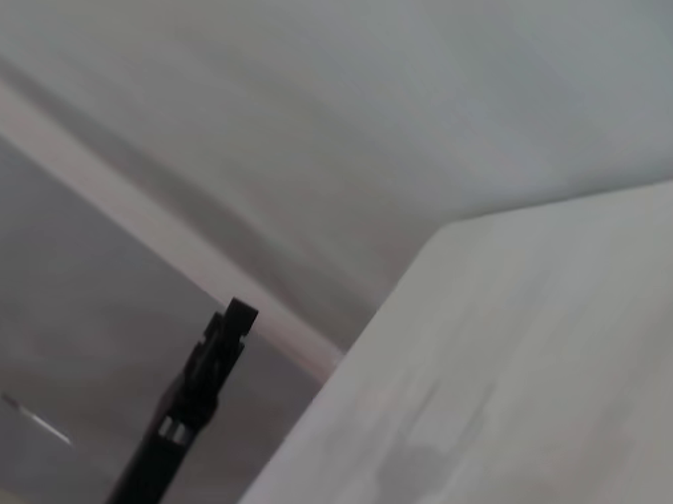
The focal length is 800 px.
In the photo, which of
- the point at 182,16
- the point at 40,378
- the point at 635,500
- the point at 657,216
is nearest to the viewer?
the point at 635,500

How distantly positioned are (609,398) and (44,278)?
126.8cm

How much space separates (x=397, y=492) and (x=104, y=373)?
44.35 inches

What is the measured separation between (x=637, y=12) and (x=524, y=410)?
9.14 inches

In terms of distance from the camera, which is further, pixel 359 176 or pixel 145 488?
pixel 359 176

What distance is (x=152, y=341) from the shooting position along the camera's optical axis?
1.554m

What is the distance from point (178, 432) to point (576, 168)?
0.345 metres

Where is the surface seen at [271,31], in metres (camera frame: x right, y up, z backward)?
(-0.056, 0.190, -0.694)

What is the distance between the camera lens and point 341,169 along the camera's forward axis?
857 millimetres

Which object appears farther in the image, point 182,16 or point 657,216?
point 182,16

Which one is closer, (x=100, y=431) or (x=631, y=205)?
(x=631, y=205)

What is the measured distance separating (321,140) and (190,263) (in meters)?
0.716

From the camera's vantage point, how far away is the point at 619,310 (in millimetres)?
468

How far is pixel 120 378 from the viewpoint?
155.4 cm

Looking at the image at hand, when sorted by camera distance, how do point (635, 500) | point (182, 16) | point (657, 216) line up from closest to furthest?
1. point (635, 500)
2. point (657, 216)
3. point (182, 16)

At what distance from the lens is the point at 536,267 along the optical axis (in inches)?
22.85

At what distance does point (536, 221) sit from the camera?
0.629 meters

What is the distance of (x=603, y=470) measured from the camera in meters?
0.393

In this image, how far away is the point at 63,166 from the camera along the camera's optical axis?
1398mm

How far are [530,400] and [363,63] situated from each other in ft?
1.020

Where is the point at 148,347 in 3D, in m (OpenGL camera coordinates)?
(-0.364, -0.186, -1.555)

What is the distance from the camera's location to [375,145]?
76.4 cm

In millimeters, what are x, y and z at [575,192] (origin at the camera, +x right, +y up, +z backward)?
(185, 47, -632)
